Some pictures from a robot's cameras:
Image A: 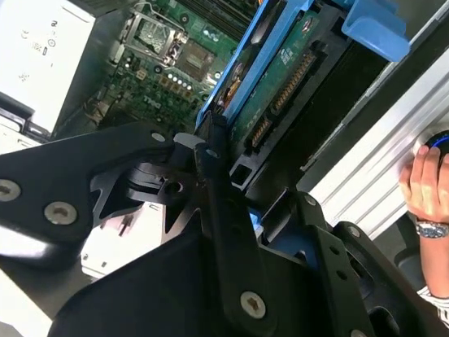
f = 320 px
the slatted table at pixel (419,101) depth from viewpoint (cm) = 47
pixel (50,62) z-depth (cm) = 29
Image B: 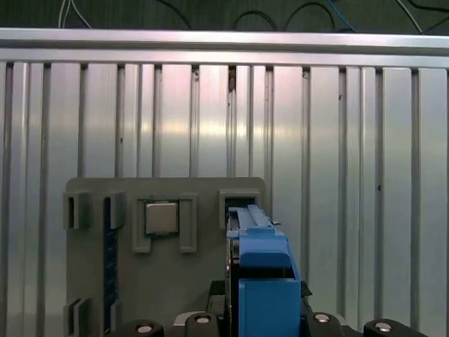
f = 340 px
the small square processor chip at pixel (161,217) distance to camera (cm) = 35
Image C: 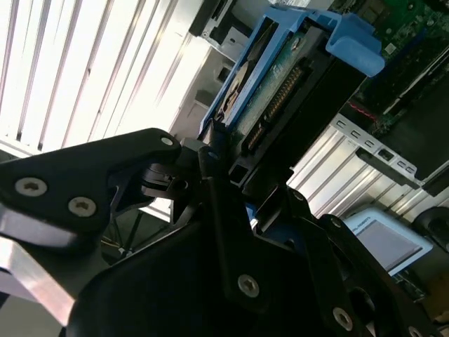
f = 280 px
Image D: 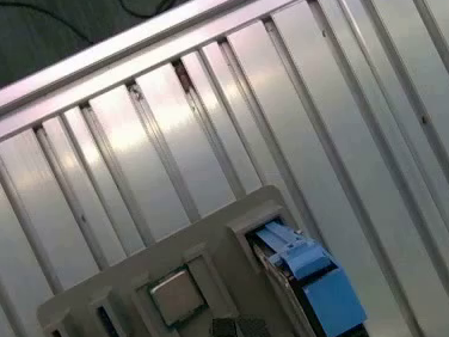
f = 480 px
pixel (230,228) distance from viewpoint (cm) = 35
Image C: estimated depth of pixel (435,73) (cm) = 42
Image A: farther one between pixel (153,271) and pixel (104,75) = pixel (104,75)
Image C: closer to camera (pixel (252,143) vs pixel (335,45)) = pixel (335,45)
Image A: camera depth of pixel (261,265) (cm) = 7
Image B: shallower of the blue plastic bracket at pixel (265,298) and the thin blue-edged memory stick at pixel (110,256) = blue plastic bracket
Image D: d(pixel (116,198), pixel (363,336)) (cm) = 21
